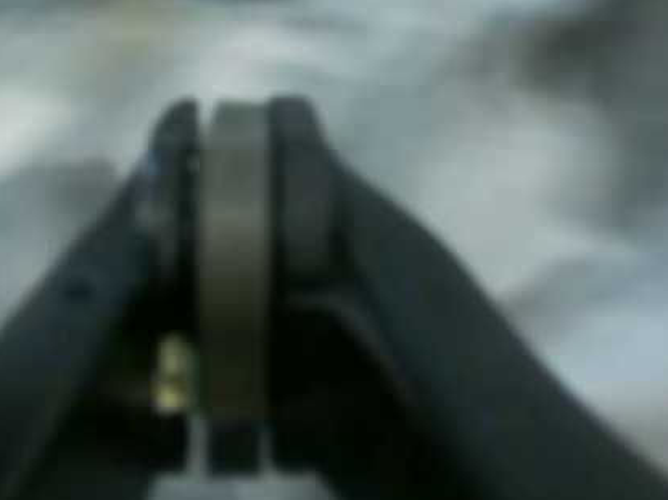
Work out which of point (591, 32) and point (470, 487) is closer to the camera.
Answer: Point (470, 487).
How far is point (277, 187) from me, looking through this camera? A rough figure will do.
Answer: 10 cm.
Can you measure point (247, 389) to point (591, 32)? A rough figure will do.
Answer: 12 cm.
